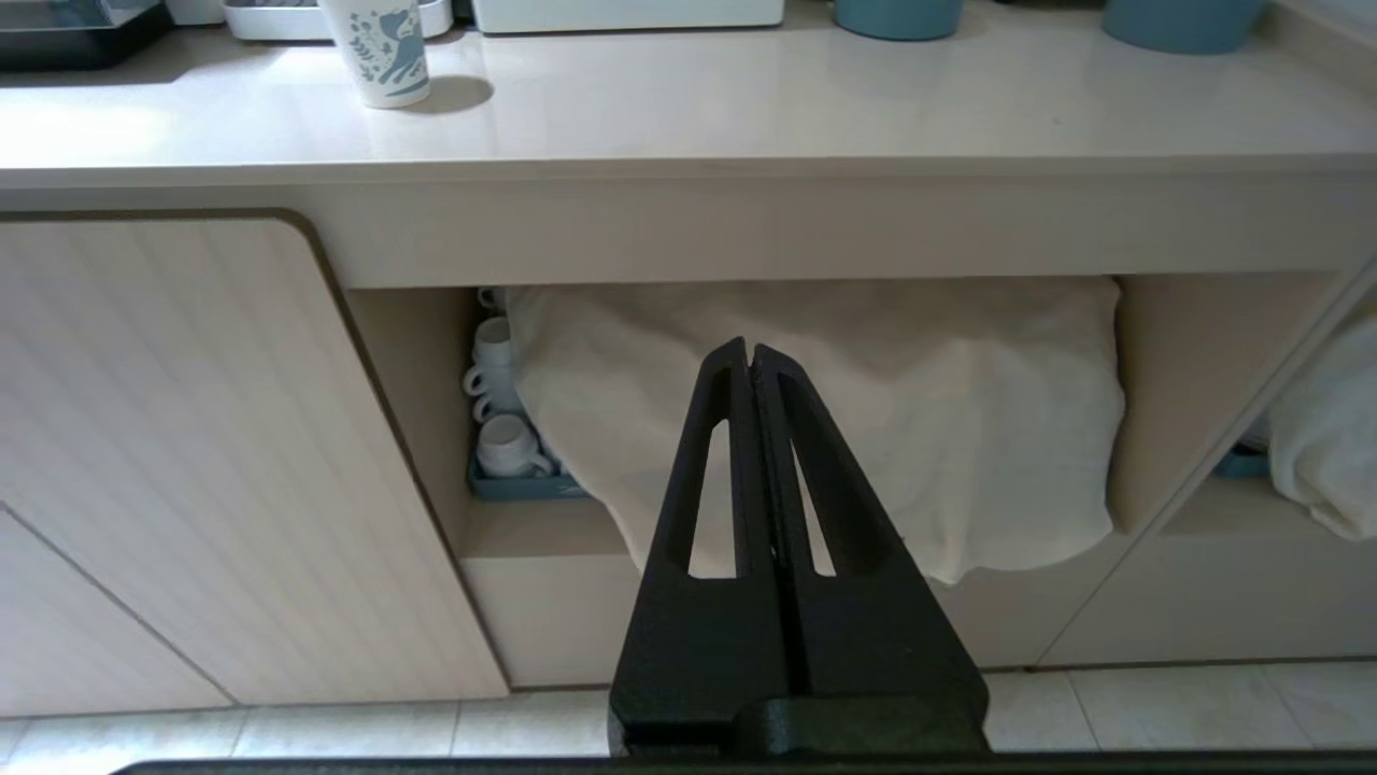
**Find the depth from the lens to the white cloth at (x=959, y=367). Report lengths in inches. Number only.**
30.2

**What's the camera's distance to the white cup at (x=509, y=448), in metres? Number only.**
0.833

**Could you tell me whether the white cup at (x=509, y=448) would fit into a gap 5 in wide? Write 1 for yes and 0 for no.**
1

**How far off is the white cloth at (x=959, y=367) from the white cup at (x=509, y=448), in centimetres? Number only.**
52.1

